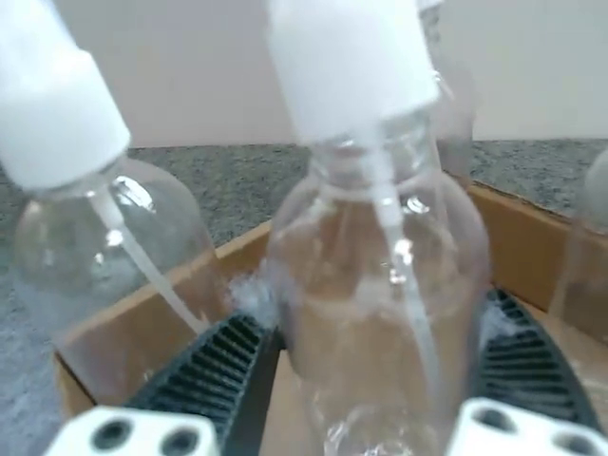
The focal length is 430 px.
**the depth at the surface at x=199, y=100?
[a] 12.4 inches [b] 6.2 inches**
a

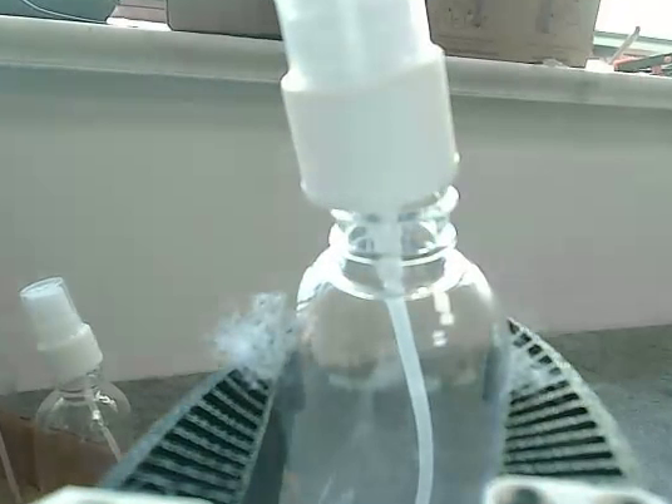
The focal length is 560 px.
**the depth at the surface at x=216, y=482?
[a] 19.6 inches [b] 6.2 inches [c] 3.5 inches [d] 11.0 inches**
c

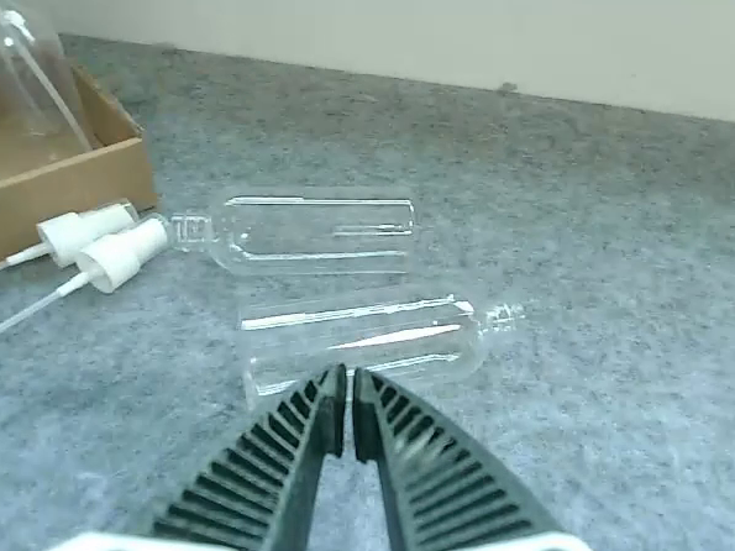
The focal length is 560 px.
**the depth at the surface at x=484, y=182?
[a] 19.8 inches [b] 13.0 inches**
b

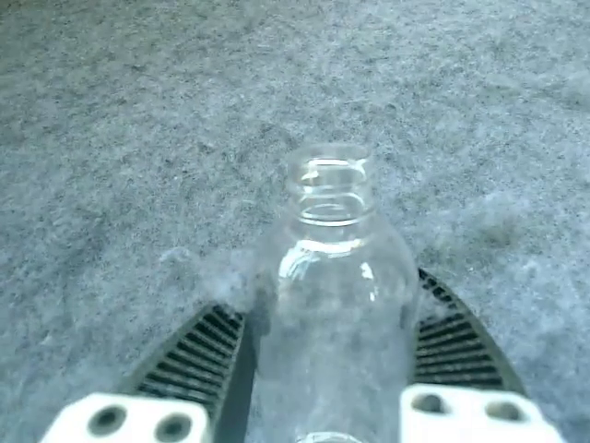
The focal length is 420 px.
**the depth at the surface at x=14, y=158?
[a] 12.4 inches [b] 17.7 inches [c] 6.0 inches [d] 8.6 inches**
d

